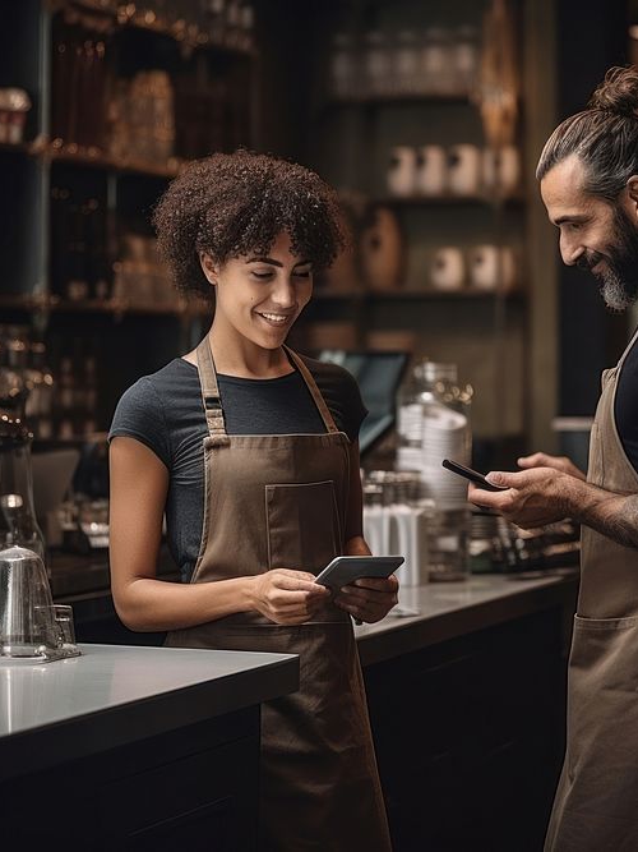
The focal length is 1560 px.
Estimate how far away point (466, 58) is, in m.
7.145
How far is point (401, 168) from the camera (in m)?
7.289
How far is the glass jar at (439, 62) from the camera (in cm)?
717.6
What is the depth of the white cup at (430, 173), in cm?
723.4
